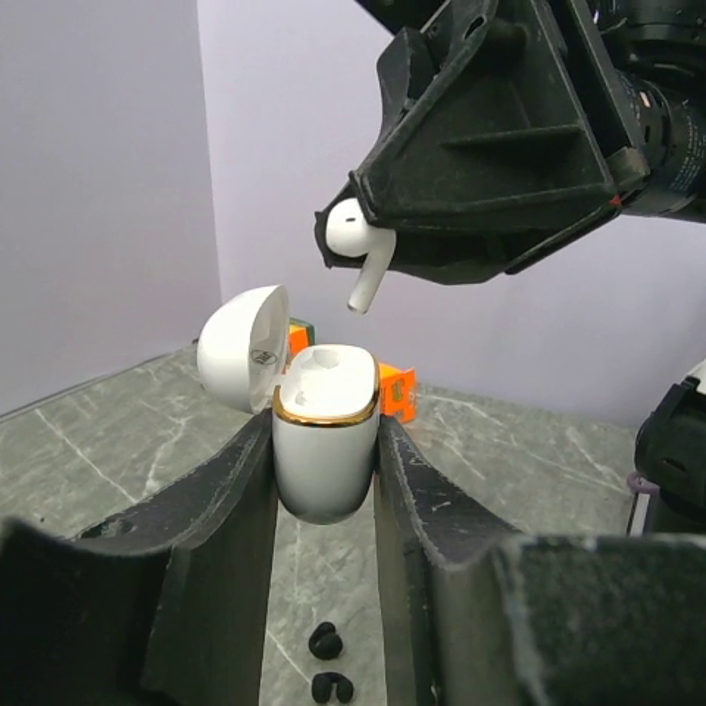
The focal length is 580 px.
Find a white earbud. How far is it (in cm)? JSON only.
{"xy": [350, 236], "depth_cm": 14.7}
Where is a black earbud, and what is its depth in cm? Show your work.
Location: (324, 643)
Endpoints: (325, 622), (325, 659)
Size in pixels = 659 - 622 = 37 px
Actual size ≈ 2.4 cm
Depth = focal length · actual size / size in pixels = 580 · 2.4 / 37 = 37.6 cm
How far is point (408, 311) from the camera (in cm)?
84.4
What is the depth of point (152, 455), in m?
0.645
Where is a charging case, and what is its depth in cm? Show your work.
Location: (324, 397)
Endpoints: (237, 295), (368, 489)
Size in pixels = √((368 - 237)² + (489 - 295)²) = 234 px
Actual size ≈ 5.1 cm
Depth = focal length · actual size / size in pixels = 580 · 5.1 / 234 = 12.6 cm
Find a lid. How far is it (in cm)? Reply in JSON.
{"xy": [243, 339], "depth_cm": 11.6}
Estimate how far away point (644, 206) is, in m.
0.254
